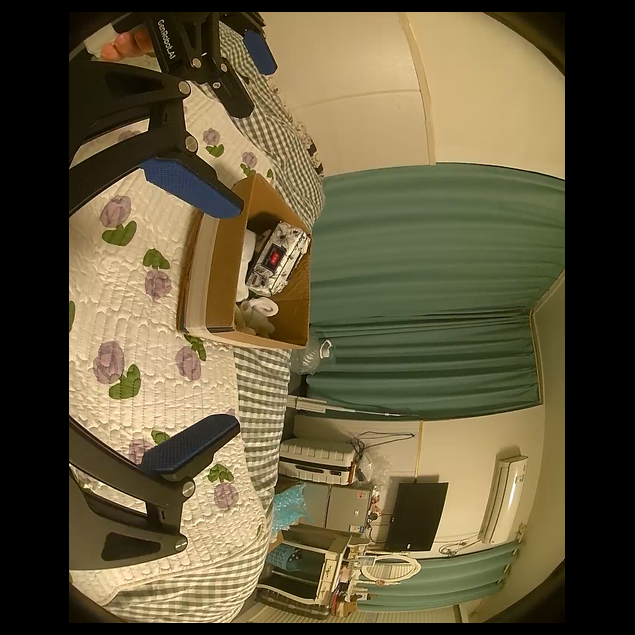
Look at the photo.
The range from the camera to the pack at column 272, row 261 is 34.0 cm.
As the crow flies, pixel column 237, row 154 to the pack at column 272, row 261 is 25.9 cm.
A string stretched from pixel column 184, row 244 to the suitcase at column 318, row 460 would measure 160.8 cm.
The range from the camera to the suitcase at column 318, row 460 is 142.9 cm.
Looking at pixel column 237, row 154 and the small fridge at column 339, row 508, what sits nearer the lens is pixel column 237, row 154.
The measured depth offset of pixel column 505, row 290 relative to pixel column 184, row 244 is 107.9 cm.
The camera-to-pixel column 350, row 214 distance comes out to 108.8 cm.
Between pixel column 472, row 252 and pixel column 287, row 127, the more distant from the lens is pixel column 472, row 252.
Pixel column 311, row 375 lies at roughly 216.8 cm from the camera.
